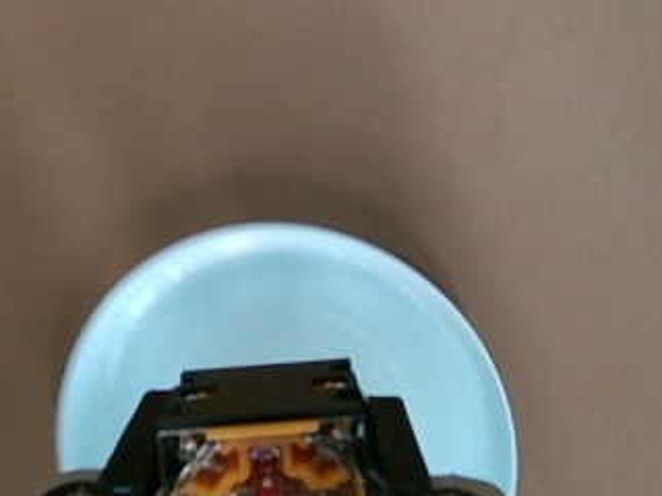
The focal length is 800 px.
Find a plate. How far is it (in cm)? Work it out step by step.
Position in the image: (243, 294)
Edges: (78, 340), (493, 367)
Apparent size = √((493 - 78)² + (367 - 340)²) = 416 px
Actual size ≈ 16.4 cm
Depth = focal length · actual size / apparent size = 800 · 16.4 / 416 = 31.5 cm
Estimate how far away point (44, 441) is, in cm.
34.7
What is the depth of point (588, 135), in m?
0.314
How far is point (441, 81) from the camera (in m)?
0.318
